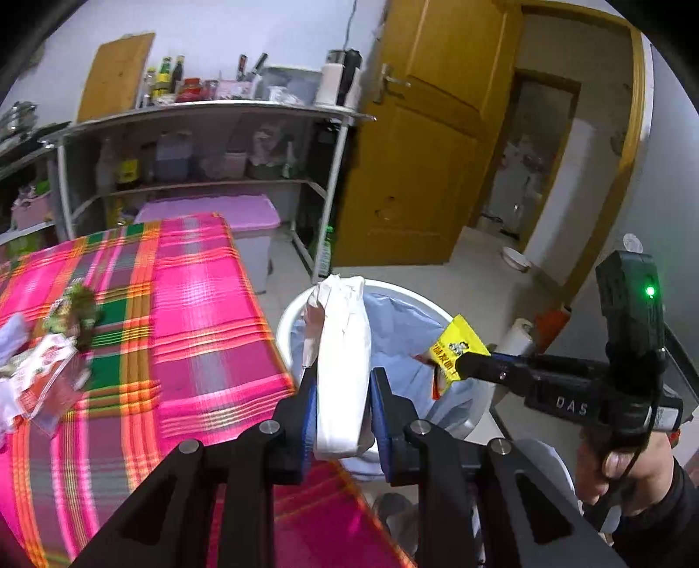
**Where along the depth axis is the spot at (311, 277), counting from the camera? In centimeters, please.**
118.3

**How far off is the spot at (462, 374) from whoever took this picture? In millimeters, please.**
187

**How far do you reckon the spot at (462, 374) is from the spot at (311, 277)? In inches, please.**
41.0

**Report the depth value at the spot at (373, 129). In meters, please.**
0.929

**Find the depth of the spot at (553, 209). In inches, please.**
69.5

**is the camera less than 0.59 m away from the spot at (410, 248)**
no

